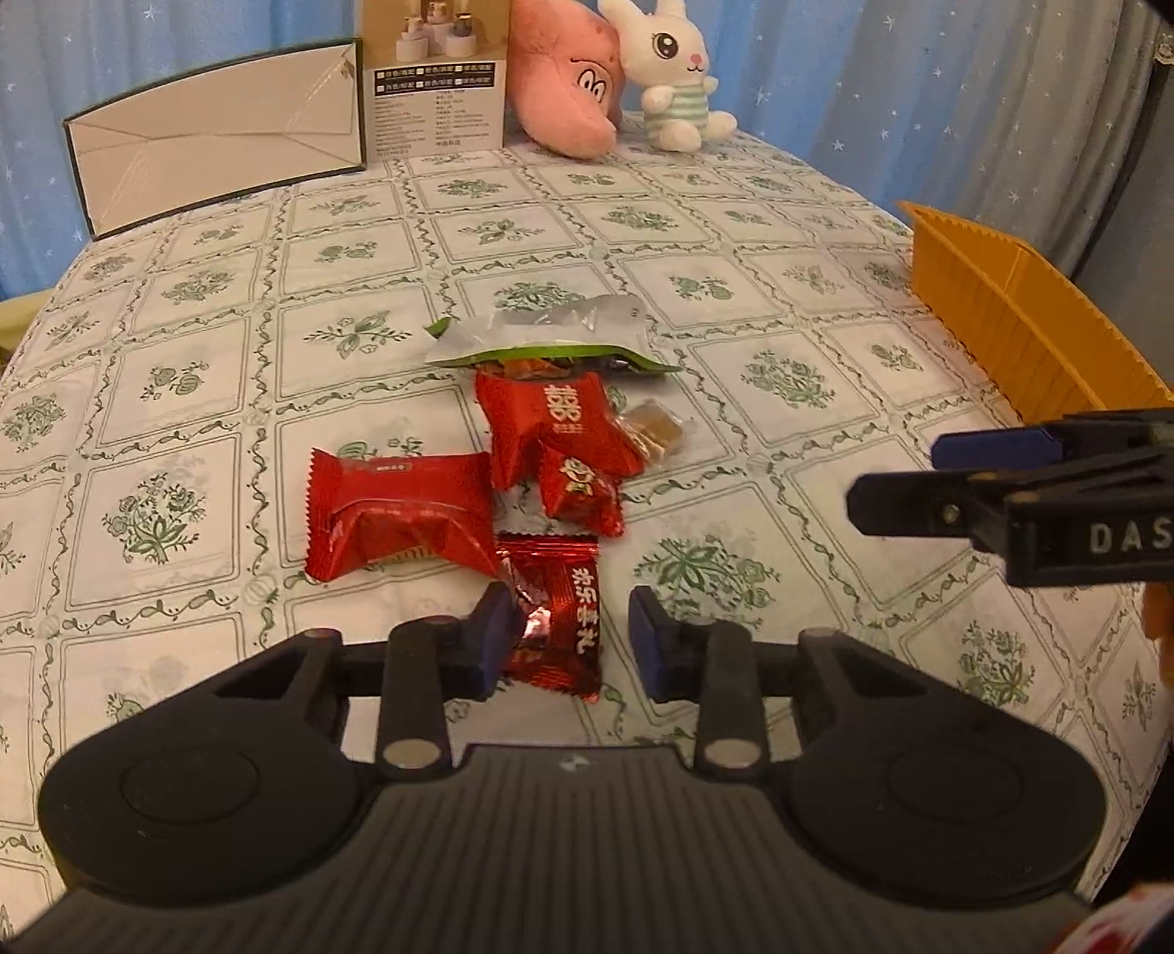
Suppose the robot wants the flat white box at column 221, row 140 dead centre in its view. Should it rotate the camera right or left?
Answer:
left
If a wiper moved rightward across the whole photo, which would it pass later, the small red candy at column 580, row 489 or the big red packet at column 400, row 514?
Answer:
the small red candy
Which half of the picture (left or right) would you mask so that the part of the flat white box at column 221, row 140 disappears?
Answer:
left
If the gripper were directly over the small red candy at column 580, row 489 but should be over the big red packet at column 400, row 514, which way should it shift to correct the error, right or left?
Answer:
left
